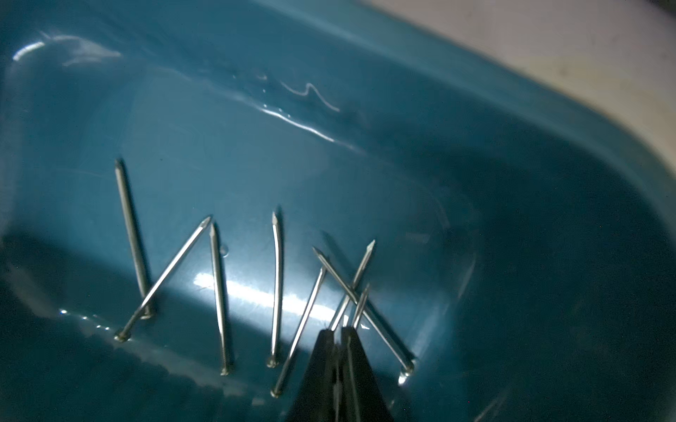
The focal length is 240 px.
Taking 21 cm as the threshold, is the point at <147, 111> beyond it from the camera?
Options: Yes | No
No
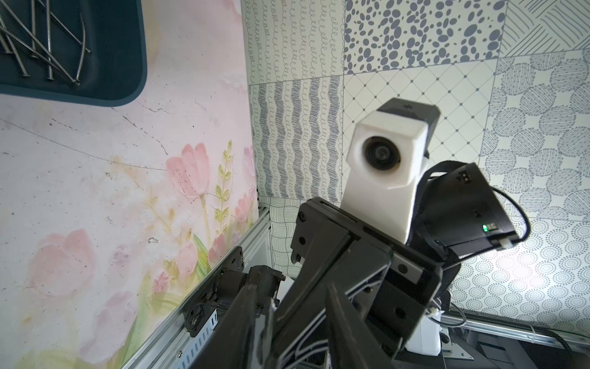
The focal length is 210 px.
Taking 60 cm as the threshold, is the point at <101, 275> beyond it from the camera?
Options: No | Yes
No
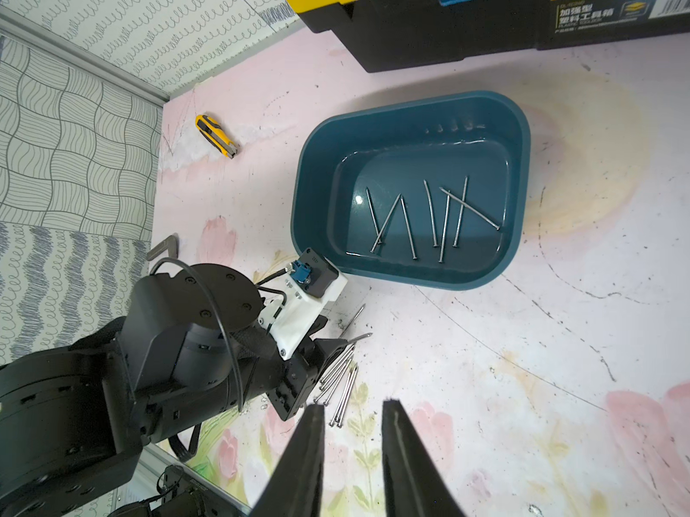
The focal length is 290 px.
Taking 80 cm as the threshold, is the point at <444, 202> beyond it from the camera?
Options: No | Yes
No
